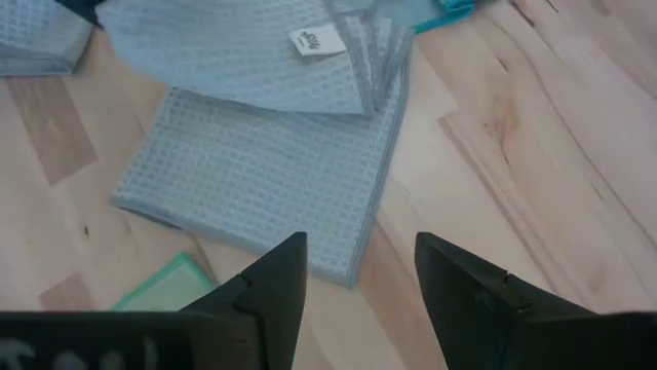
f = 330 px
The depth at the spot at (467, 69) is 25 centimetres.
In this image, the depth of the spot at (82, 304) is roughly 25 centimetres.
The spot at (626, 77) lies at roughly 23 centimetres from the camera.
A string stretched from the spot at (190, 339) to the spot at (22, 104) would measure 36 centimetres.
